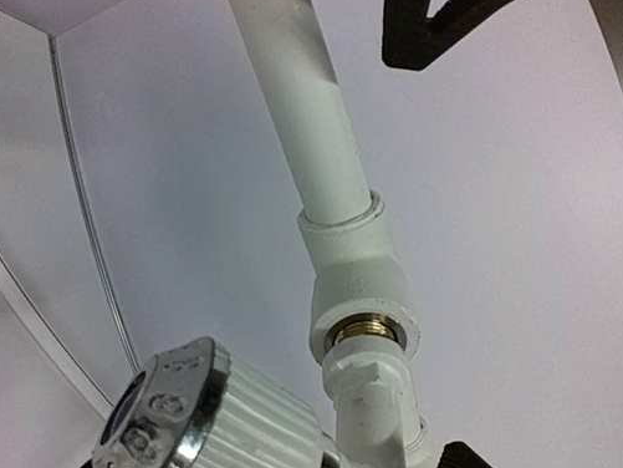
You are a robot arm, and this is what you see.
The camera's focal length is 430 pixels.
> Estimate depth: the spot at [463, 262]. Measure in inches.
24.4 inches
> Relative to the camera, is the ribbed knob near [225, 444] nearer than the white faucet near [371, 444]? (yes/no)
Yes
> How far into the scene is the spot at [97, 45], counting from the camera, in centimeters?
62.9 centimeters
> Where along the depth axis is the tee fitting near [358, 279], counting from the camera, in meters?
0.145 meters
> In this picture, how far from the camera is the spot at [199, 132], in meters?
0.631 meters
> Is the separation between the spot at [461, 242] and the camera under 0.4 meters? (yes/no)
No
